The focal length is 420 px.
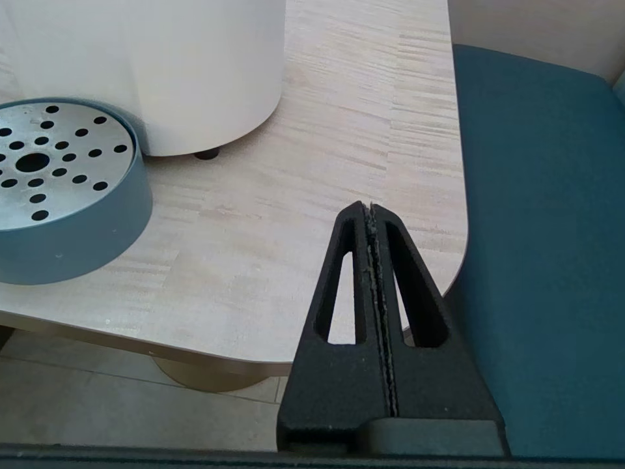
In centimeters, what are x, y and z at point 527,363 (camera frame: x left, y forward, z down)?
(-30.2, 57.3, 18.2)

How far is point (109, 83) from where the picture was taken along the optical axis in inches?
10.80

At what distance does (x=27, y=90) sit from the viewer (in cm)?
30.4

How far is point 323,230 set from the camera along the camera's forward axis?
0.304 m

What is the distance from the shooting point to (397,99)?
424 mm

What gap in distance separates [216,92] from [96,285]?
152mm

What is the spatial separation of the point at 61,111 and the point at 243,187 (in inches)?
5.19

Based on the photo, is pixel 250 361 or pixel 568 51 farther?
pixel 568 51

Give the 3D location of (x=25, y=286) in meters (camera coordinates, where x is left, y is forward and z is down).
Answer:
(0.172, 0.256, 0.032)

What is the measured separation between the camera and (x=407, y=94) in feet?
1.420

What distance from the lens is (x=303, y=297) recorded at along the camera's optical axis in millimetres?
268

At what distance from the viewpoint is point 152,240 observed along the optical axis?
286 mm

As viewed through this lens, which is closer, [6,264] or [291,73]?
[6,264]

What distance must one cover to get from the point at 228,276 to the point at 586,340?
1.923 feet

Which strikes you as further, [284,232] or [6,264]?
[284,232]

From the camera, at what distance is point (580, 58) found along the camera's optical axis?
1.178m

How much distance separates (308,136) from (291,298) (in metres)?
0.166

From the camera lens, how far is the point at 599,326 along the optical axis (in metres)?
0.623

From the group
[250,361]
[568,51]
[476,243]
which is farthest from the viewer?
[568,51]

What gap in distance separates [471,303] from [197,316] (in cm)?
49.7

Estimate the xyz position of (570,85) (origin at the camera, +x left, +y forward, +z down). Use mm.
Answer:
(-699, 1098, -403)

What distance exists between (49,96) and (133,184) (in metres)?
0.102

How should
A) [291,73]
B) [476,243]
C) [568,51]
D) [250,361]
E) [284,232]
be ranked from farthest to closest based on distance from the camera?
[568,51] → [476,243] → [291,73] → [284,232] → [250,361]
